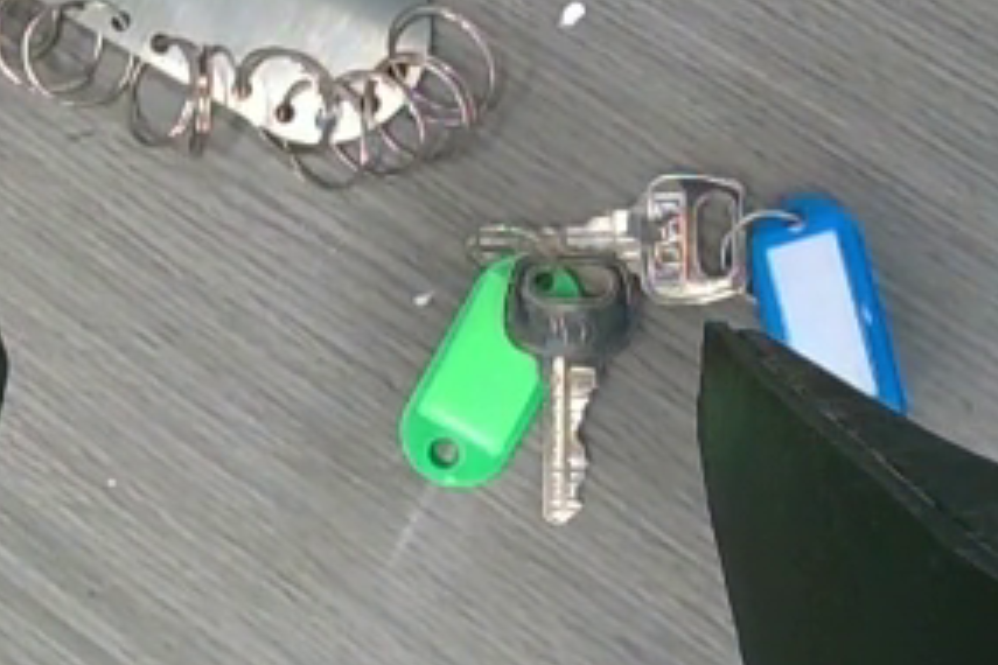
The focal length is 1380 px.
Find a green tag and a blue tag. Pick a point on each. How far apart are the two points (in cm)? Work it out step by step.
Green tag: pixel (474, 404), depth ≈ 26.1 cm
Blue tag: pixel (824, 313), depth ≈ 23.7 cm
Difference in the image plane ≈ 6.2 cm
Depth difference = 26.1 - 23.7 = 2.4 cm
Total distance = sqrt(difference in the image plane^2 + depth difference^2) = sqrt(6.2^2 + 2.4^2) = 6.6 cm
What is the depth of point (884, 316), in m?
0.246
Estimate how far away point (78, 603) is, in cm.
28.8
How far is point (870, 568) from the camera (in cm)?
10.1
